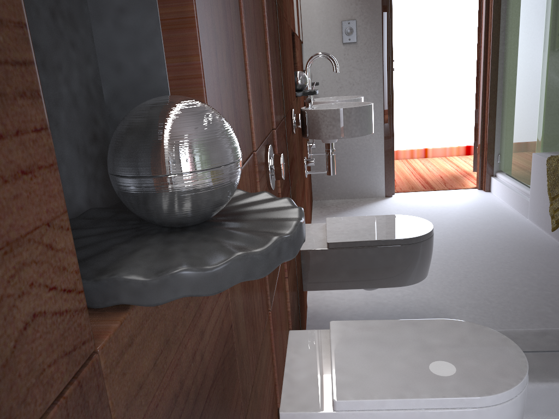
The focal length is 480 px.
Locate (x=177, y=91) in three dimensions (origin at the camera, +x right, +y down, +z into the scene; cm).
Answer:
(-11, -13, 53)

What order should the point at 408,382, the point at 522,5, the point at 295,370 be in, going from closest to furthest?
the point at 408,382 → the point at 295,370 → the point at 522,5

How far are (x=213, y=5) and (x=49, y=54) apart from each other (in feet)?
0.75

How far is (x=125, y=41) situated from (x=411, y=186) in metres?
1.12

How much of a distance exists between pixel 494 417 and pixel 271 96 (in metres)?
0.84

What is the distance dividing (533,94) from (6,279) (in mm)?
1488

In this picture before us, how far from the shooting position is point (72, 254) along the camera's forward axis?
24 centimetres

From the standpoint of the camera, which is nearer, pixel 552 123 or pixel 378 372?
pixel 378 372

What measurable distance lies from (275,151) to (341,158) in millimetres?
349

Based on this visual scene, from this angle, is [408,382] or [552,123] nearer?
[408,382]

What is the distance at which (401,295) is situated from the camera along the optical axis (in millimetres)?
1581

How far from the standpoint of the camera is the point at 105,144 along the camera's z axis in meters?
0.54

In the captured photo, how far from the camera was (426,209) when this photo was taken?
1493mm

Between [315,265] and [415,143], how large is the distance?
49cm

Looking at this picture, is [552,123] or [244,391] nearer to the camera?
[244,391]

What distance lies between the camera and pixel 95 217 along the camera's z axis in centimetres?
43

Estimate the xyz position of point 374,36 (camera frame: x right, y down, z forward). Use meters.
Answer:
(0.27, -0.49, 1.37)

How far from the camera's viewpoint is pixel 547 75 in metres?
1.36

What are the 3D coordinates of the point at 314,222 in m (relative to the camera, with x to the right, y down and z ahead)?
(0.11, 0.04, 1.53)

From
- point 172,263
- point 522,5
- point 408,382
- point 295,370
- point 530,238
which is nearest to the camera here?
point 172,263

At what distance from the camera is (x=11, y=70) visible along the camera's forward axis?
199 millimetres

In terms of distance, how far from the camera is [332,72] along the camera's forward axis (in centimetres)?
140

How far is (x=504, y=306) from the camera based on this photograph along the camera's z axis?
5.13ft
